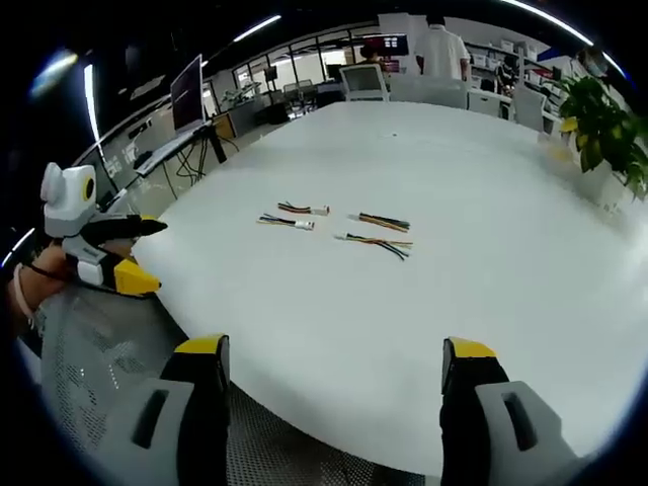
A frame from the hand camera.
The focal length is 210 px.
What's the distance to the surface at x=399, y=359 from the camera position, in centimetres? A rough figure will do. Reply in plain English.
The camera sees the surface at x=399, y=359 at a depth of 16cm.
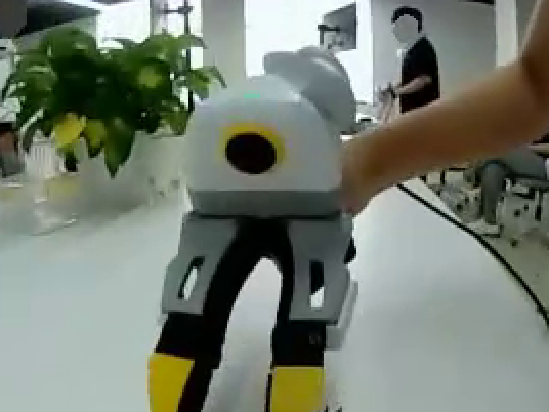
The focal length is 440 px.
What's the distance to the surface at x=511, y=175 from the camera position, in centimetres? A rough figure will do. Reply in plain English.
The camera sees the surface at x=511, y=175 at a depth of 291cm.
